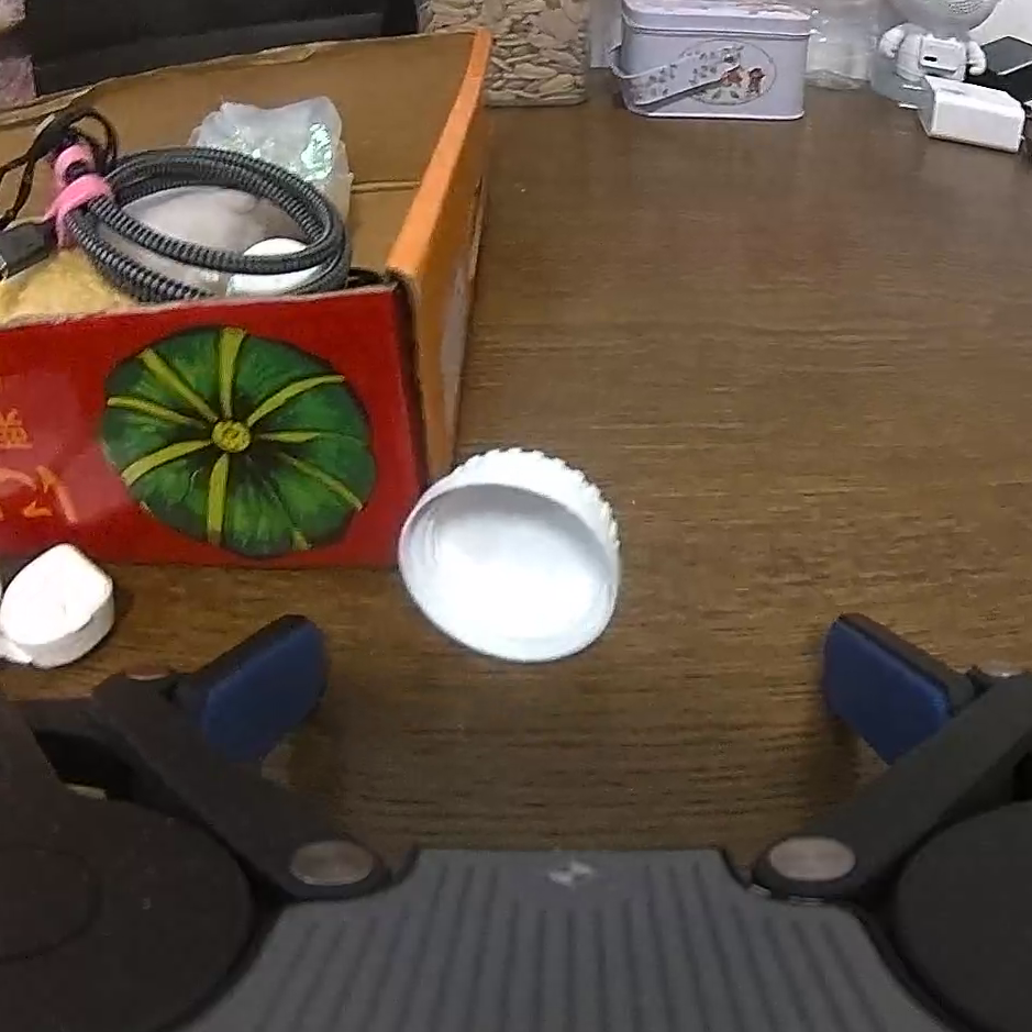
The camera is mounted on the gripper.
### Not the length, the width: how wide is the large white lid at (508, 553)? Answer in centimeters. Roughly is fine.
In reality, the large white lid at (508, 553) is 4 centimeters wide.

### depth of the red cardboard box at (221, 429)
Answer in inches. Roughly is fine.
Along the camera's viewing axis, the red cardboard box at (221, 429) is 6 inches out.

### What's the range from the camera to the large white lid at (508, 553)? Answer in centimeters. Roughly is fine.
Measured from the camera, the large white lid at (508, 553) is 15 centimeters away.

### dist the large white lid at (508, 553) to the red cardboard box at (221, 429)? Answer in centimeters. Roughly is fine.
The large white lid at (508, 553) and the red cardboard box at (221, 429) are 6 centimeters apart.

